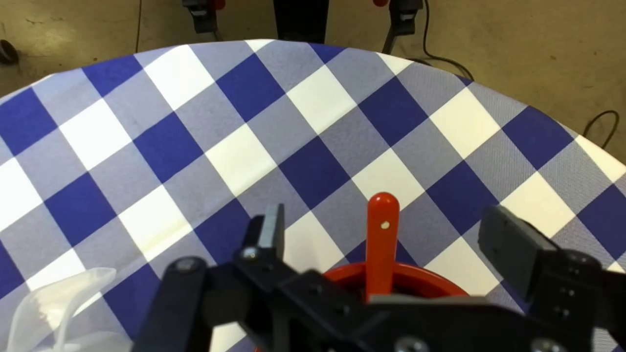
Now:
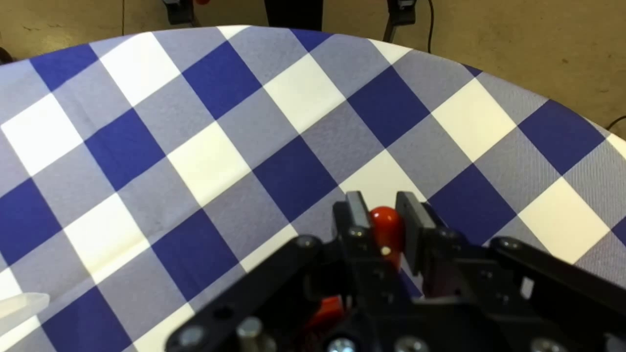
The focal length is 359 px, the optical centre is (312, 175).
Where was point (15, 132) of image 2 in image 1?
[73, 132]
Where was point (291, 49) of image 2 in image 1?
[309, 61]
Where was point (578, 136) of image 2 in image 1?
[551, 137]
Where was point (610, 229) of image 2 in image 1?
[575, 214]
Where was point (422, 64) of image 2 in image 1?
[422, 75]
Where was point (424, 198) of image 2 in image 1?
[423, 189]
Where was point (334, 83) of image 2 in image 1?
[347, 91]
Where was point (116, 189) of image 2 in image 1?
[162, 181]
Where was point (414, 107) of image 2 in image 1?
[415, 112]
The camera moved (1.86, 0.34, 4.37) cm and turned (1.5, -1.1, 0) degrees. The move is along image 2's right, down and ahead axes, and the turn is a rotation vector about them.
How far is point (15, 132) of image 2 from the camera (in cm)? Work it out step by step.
Match in image 1: (73, 132)
Lens distortion: small
Without the rotation = (73, 132) rotated by (-1.5, 1.1, 0) degrees = (83, 142)
Parallax in x = 83 - 15 = 68 px
Pixels from centre = 83 - 312 = -229 px
Depth = (focal length * move right - pixels from centre * move ahead) / parallax = (359 * 1.86 - (-229) * 4.37) / 68 = (667.74 - (-1000.73)) / 68 = 1668.47 / 68 = 24.5 cm
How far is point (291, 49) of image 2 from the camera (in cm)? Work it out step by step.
Match in image 1: (309, 61)
Lens distortion: small
Without the rotation = (309, 61) rotated by (-1.5, 1.1, 0) degrees = (316, 71)
Parallax in x = 316 - 291 = 25 px
Pixels from centre = 316 - 312 = 4 px
Depth = (focal length * move right - pixels from centre * move ahead) / parallax = (359 * 1.86 - 4 * 4.37) / 25 = (667.74 - 17.48) / 25 = 650.26 / 25 = 26.0 cm
